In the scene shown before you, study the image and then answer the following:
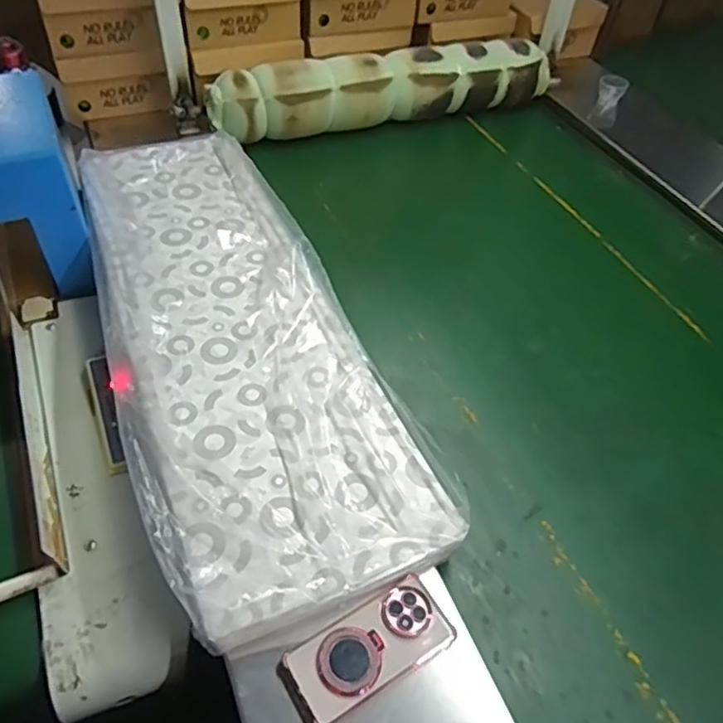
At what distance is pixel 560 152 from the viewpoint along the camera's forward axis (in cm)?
136.5

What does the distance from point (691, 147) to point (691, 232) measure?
694mm

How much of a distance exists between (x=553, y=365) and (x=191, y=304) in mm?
544

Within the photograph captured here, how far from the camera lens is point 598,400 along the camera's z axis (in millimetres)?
893

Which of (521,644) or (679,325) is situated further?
(679,325)

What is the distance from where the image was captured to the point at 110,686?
0.647 meters

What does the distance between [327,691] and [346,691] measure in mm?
18

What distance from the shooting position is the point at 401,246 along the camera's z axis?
3.557 ft

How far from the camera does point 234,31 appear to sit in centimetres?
122.4

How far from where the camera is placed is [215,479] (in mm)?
688

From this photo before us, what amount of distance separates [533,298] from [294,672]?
2.250 feet

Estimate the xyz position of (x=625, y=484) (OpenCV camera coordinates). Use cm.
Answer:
(34.6, 16.1, 80.1)

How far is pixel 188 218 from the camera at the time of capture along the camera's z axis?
100.6cm

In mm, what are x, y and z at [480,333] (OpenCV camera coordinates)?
(187, -44, 960)

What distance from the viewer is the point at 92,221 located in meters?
0.973

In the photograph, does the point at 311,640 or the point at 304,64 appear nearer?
the point at 311,640

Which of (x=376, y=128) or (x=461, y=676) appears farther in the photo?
(x=376, y=128)

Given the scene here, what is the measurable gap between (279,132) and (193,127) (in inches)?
6.79

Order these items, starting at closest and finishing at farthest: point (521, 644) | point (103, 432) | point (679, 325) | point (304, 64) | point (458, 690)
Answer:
point (458, 690)
point (521, 644)
point (103, 432)
point (679, 325)
point (304, 64)

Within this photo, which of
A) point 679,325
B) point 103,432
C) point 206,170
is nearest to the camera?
point 103,432

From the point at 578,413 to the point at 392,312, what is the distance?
12.33 inches

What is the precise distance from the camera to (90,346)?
92.7 centimetres

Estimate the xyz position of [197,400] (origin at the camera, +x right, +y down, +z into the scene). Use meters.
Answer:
(-0.204, 0.049, 0.760)
